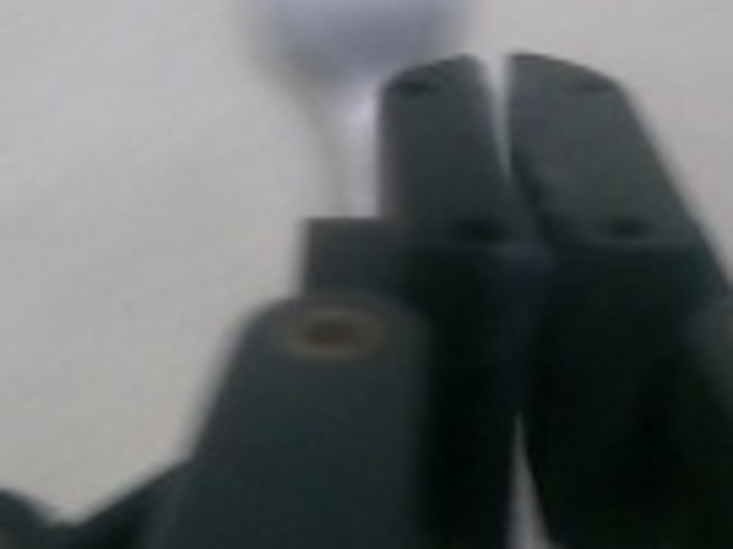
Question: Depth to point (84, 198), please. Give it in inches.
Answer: 5.2 in

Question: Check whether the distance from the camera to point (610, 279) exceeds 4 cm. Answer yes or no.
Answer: yes

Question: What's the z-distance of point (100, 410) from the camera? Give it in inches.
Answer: 5.2 in

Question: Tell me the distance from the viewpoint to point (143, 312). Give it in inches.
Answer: 5.2 in

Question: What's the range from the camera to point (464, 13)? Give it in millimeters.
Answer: 139 mm

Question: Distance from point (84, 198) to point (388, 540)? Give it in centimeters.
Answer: 8.1 cm

